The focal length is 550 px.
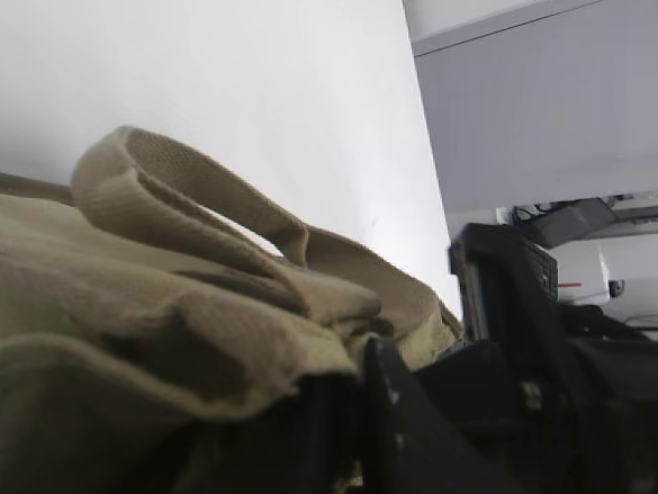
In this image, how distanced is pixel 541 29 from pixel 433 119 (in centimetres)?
32.9

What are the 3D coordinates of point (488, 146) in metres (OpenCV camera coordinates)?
(0.408, -0.256, 1.402)

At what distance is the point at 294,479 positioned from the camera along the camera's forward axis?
0.069 meters

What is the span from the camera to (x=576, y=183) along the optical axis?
1325 millimetres

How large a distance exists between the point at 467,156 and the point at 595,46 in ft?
1.248

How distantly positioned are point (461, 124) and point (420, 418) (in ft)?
4.651

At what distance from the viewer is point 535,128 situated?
133.1cm

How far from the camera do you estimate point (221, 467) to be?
73mm

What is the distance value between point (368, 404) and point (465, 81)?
1.409 metres

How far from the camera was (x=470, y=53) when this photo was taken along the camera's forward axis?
4.491 feet

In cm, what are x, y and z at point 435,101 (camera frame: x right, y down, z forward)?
(28.1, -38.1, 144.3)

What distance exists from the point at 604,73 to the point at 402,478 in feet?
4.480

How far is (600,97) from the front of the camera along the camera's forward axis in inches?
48.85

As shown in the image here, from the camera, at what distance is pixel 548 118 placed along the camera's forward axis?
1311mm

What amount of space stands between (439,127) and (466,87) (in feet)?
0.400

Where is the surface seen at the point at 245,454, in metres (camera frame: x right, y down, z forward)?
(-0.011, 0.028, 0.076)

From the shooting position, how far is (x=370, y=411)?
9.7 centimetres

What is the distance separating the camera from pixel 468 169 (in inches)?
56.93
